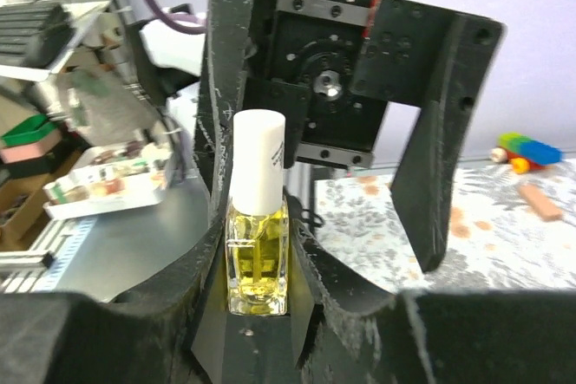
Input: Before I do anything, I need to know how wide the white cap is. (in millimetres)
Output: Around 15 millimetres across.
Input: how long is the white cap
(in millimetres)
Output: That's around 33 millimetres.
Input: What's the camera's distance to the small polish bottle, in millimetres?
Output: That's 119 millimetres.
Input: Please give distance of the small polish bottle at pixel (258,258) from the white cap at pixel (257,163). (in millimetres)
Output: roughly 31 millimetres
